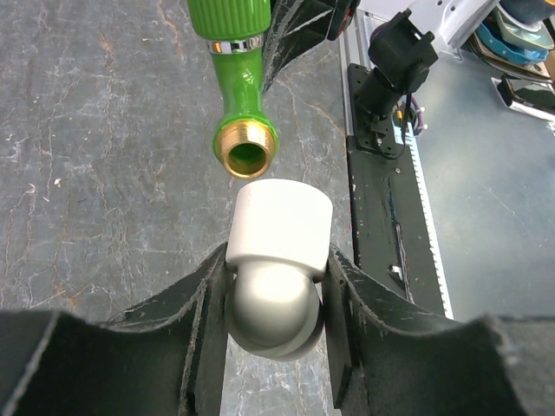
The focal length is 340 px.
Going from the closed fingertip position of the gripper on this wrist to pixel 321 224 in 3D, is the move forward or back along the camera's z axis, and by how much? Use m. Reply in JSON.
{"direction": "back", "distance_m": 0.031}

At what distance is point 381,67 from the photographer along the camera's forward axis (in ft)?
1.59

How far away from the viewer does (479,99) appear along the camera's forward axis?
709 mm

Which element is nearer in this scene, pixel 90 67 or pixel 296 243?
pixel 296 243

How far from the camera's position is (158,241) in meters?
0.36

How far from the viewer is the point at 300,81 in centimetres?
56.4

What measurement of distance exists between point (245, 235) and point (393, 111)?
1.806ft

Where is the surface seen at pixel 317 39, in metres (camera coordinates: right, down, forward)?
(0.024, -0.117, 0.233)

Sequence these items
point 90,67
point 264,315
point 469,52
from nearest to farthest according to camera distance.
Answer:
point 264,315 < point 90,67 < point 469,52

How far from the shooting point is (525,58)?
75.3 cm

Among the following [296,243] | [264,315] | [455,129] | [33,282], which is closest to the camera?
[264,315]

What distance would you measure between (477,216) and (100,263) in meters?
0.53

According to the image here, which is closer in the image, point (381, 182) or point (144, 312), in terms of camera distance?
point (144, 312)

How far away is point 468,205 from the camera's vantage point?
0.54m

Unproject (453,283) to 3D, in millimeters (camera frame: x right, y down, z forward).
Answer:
(231, 101, 456)

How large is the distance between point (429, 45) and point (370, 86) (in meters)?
0.10

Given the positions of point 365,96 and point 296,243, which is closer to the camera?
point 296,243

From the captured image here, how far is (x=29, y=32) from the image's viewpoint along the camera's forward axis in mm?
446

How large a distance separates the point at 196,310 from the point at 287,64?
18.5 cm

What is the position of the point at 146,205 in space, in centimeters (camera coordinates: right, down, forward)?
(-15.2, -0.4, 38.0)

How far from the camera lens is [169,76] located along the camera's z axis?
483mm

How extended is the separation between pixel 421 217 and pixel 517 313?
0.596 feet

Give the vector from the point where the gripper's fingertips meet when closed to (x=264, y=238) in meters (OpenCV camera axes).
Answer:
(-0.004, -0.009, -0.039)

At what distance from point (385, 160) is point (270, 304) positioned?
483 mm

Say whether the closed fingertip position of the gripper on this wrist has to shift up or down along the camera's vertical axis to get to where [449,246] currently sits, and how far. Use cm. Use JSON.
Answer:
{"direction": "down", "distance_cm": 3.5}

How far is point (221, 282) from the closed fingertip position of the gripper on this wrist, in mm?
43

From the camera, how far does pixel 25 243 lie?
32.4 cm
